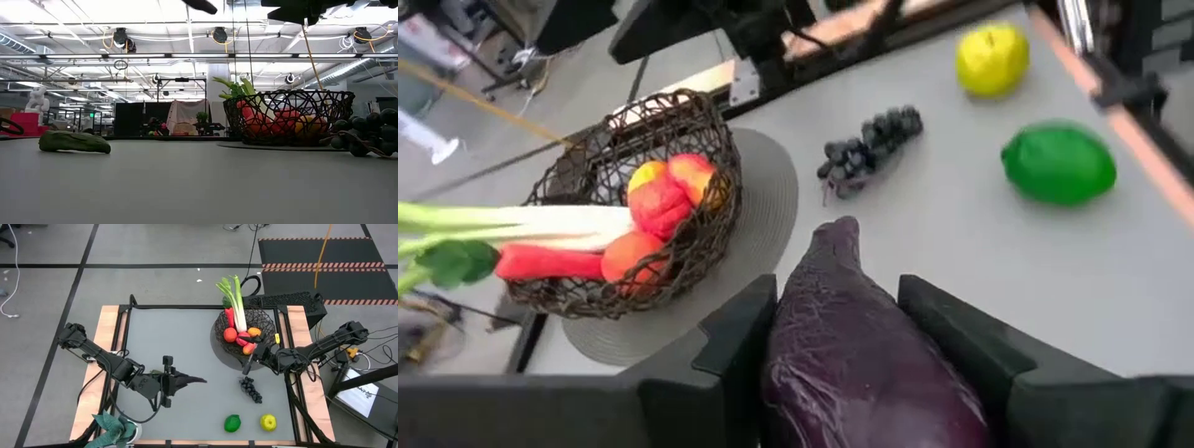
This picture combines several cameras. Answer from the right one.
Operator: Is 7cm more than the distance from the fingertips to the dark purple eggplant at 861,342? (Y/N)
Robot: Y
